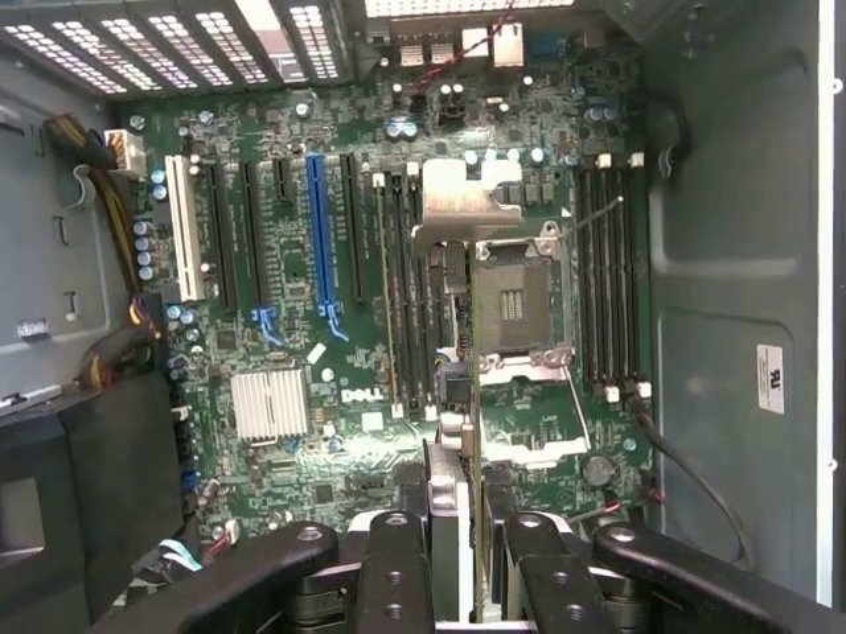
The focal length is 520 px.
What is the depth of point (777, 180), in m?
0.219
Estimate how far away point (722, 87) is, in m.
0.251
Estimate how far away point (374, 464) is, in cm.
34.0
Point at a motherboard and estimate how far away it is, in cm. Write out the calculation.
Pixel: (321, 329)
Edges: (167, 322), (647, 270)
Size in the image = √((647 - 167)² + (322 - 270)²) = 483 px
True size ≈ 30.3 cm
Distance from the camera = focal length × true size / size in the image = 520 × 30.3 / 483 = 32.6 cm
